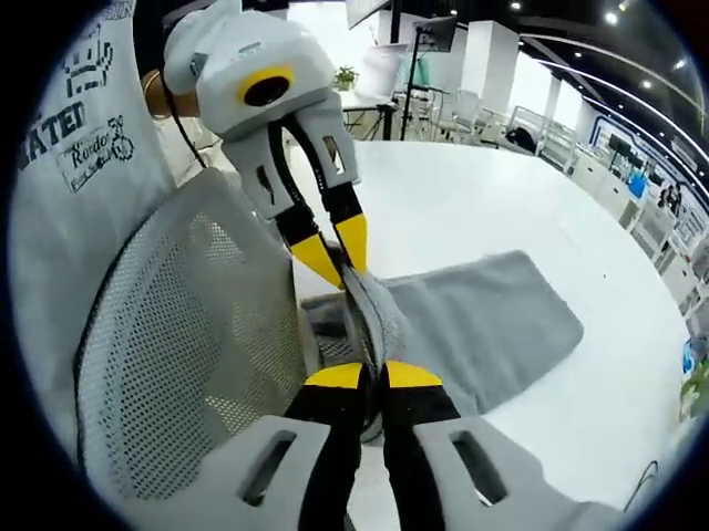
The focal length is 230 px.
> For this photo, is pixel (536, 154) or pixel (370, 105) closer to the camera?
pixel (370, 105)
> nearer the camera? pixel (322, 100) or pixel (276, 266)
pixel (322, 100)
> Give an estimate of the distance between pixel (276, 266) and pixel (528, 302). Give it in centimetres.
34.8 cm
> Pixel (528, 302) is how far from the camera, in centimetres?
27.3 cm
> Need depth of pixel (414, 287) from the camera. Give it in centimetres.
28.7 cm
> How far off is pixel (421, 316) from whoever took this picture, in centimetres?
25.7 cm
